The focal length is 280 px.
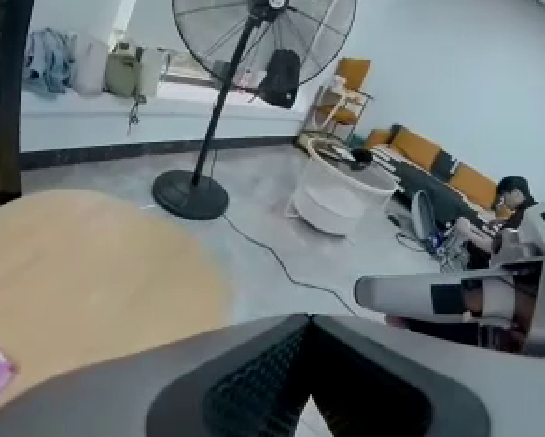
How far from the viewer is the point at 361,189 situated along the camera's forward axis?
1.416m

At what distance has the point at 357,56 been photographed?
8.461ft

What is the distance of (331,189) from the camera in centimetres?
152.0

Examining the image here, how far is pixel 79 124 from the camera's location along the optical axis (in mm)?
1195

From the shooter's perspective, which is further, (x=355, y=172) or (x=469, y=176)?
(x=469, y=176)

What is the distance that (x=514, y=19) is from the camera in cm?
183.8

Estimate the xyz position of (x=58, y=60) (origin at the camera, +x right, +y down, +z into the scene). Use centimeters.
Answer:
(-94.1, -62.9, 95.7)

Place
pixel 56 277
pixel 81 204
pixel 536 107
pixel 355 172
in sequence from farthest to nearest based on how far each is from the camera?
pixel 536 107
pixel 355 172
pixel 81 204
pixel 56 277

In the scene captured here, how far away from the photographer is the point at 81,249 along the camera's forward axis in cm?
49.4

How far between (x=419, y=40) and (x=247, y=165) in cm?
242.7

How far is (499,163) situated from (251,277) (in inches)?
112.12

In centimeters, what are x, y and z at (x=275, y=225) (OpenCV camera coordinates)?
(1.4, 3.8, 161.2)

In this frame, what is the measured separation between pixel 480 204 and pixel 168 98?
290.8cm

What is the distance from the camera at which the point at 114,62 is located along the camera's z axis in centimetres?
112.2

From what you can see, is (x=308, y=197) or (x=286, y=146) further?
(x=286, y=146)

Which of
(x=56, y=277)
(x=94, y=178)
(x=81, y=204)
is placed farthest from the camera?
(x=94, y=178)

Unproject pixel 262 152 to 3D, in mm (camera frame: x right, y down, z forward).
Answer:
(-97, -573, 2404)

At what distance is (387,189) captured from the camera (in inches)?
59.13

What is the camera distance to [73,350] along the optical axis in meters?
0.360

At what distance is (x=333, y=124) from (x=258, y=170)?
3.547 feet

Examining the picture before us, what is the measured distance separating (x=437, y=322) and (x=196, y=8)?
115.5cm

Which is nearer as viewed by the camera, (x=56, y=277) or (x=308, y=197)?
(x=56, y=277)

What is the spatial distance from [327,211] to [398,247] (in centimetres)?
72.3
